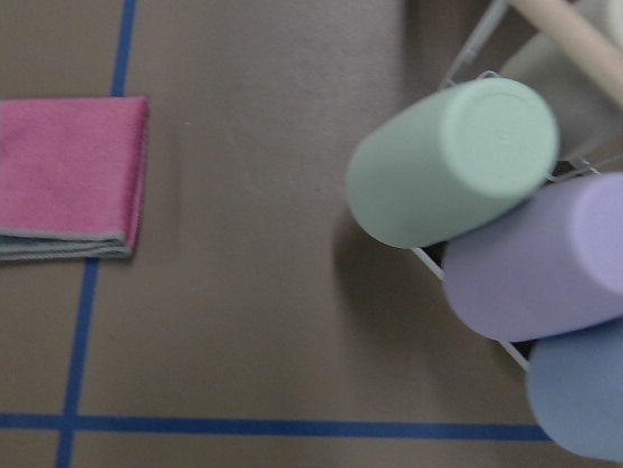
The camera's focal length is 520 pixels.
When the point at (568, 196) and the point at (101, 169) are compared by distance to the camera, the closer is the point at (568, 196).
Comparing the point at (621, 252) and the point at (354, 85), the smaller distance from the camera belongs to the point at (621, 252).
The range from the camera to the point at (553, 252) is 21 centimetres.
